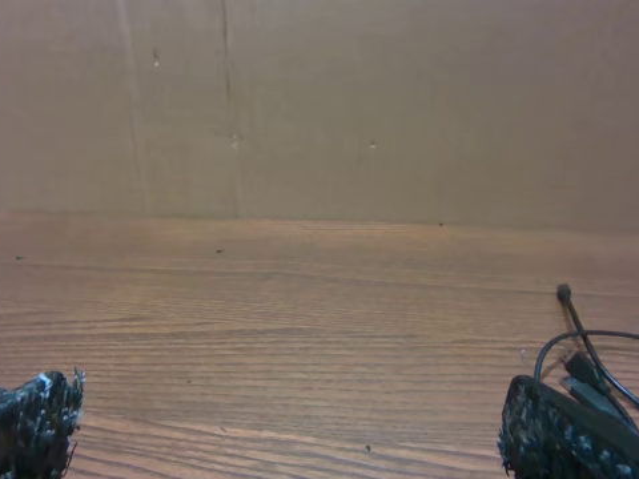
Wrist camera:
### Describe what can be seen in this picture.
A mostly bare wood-grain surface meets a plain brown backdrop, with black cables at the right and two dark, rough-textured gripper fingers at the bottom corners.

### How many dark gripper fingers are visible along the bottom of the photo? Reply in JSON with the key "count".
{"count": 2}

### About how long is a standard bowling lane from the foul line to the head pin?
It is about 18.3 metres, or 60 feet, long.

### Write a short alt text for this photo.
Wooden surface with a brown backdrop, seen between two dark gripper fingers.

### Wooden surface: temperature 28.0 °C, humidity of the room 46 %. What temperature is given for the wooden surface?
28.0 °C

### is the camera less than 20 inches away from the spot at (511, 196)
nope

